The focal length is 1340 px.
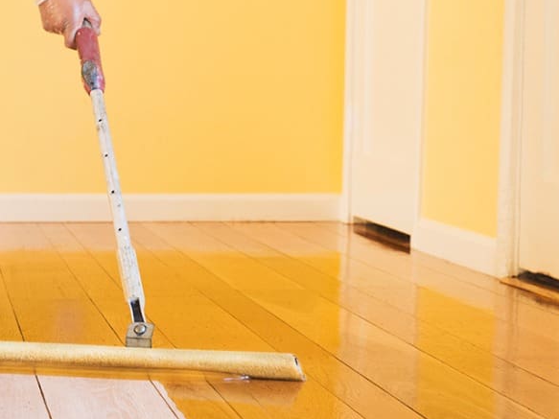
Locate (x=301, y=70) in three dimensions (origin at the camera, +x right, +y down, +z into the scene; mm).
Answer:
(75, -464, 4444)

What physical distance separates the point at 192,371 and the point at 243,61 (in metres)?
2.54

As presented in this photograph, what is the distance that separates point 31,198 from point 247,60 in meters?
0.83

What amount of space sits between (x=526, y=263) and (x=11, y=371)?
57.9 inches

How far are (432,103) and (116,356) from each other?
190cm

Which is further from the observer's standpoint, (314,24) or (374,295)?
(314,24)

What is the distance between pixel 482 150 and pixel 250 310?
37.9 inches

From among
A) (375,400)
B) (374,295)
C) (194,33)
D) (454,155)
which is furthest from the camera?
(194,33)

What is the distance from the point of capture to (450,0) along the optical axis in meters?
3.55

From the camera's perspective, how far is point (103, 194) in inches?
170

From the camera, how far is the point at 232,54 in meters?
4.38

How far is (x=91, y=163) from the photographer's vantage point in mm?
4277

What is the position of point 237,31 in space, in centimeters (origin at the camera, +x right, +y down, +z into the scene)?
(-14, -59, 438)

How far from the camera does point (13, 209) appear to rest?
422 cm

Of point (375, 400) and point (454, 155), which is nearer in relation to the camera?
point (375, 400)

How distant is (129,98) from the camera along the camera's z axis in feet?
14.1

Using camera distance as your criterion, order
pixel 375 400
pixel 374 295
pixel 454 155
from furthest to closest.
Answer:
1. pixel 454 155
2. pixel 374 295
3. pixel 375 400

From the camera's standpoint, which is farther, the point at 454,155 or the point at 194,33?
the point at 194,33

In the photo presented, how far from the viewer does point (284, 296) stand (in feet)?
9.12

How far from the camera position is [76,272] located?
305 centimetres

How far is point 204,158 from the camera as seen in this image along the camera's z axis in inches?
173

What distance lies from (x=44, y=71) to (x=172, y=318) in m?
1.92

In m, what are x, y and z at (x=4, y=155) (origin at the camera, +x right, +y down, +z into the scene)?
(-0.86, -0.17, 4.21)
